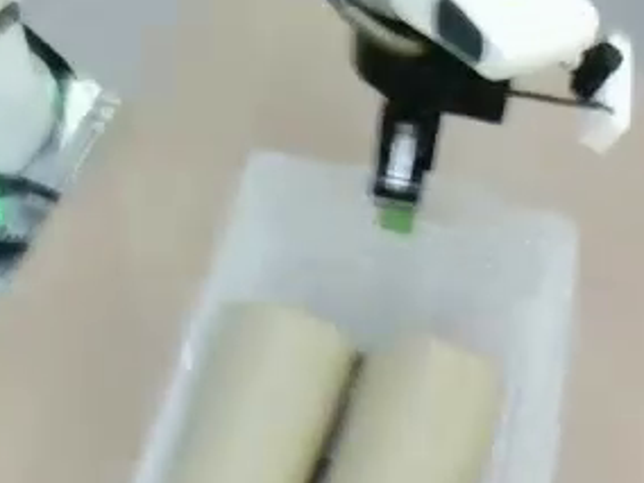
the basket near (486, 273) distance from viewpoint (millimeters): 568
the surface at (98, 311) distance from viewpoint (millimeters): 562
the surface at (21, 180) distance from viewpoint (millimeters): 813
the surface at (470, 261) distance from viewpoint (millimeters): 564
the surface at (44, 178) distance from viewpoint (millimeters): 828
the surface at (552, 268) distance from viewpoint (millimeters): 522
